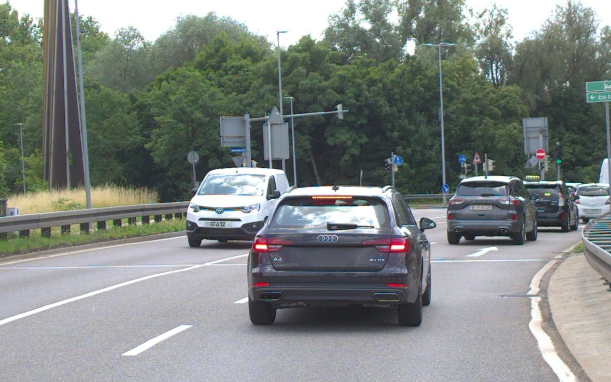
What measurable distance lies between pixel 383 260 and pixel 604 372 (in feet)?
11.9

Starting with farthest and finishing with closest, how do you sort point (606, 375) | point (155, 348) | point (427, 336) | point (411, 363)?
1. point (427, 336)
2. point (155, 348)
3. point (411, 363)
4. point (606, 375)

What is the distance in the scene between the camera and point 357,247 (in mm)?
15459

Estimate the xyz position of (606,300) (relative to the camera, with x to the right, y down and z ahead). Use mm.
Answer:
(3490, 1260, 18668)

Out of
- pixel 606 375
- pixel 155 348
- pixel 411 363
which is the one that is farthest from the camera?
pixel 155 348

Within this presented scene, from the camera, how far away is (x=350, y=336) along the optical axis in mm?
15620

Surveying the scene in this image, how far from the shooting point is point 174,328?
651 inches

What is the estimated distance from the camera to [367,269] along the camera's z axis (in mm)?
15460

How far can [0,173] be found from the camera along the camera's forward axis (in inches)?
1547

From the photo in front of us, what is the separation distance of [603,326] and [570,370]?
120 inches

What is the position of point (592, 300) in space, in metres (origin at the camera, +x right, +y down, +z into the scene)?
(3.38, 1.28, 18.94)

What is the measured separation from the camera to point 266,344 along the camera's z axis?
14.9 metres

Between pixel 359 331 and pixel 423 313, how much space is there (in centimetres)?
73

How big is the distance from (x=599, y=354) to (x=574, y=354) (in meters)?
0.34

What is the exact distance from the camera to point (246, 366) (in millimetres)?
13209

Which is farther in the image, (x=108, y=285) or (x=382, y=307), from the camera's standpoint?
(x=108, y=285)

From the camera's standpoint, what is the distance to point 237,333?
15.9 meters

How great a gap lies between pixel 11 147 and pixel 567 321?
85.3 ft

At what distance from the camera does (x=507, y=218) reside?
37.9 metres

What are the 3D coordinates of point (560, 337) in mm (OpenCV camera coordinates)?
(2412, 1379, 15241)

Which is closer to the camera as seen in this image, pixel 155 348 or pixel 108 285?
pixel 155 348

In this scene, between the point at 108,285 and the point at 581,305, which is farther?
the point at 108,285

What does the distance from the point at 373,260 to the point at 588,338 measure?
2192 mm
